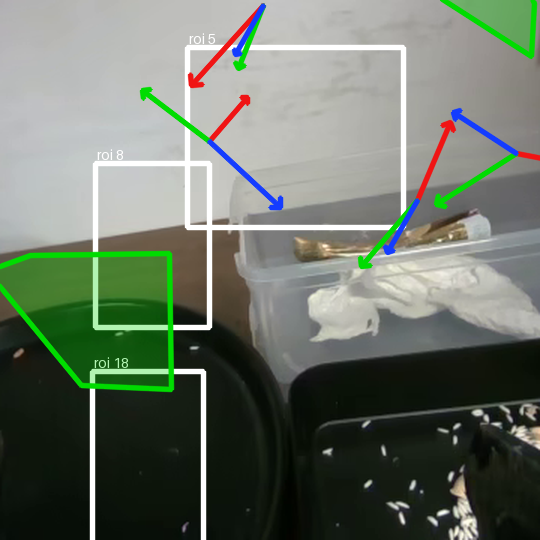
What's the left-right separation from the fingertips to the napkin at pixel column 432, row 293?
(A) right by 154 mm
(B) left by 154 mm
(A)
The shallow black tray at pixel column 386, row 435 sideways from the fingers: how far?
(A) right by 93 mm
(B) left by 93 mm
(A)
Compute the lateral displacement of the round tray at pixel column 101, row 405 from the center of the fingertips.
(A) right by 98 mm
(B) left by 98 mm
(B)
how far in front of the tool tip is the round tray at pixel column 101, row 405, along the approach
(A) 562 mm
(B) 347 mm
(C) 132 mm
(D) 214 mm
(D)
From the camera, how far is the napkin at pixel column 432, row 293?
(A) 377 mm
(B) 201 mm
(A)
